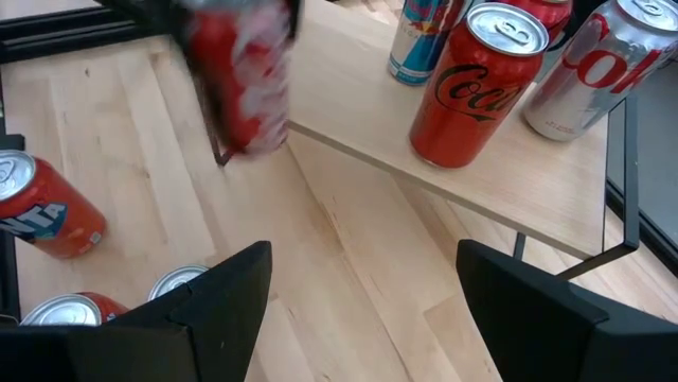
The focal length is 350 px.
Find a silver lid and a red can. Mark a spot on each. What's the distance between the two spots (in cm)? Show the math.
Silver lid: at (17, 162), depth ≈ 29.9 cm
Red can: at (50, 216), depth ≈ 31.7 cm
Offset in the image plane ≈ 5.1 cm
Depth offset = 31.7 - 29.9 = 1.8 cm
Total distance = √(offset in the image plane² + depth offset²) = √(5.1² + 1.8²) = 5.4 cm
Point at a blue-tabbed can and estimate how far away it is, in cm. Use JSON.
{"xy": [429, 17], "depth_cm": 30.4}
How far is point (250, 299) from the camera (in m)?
0.086
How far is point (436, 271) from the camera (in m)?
0.419
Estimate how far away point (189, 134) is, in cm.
48.1
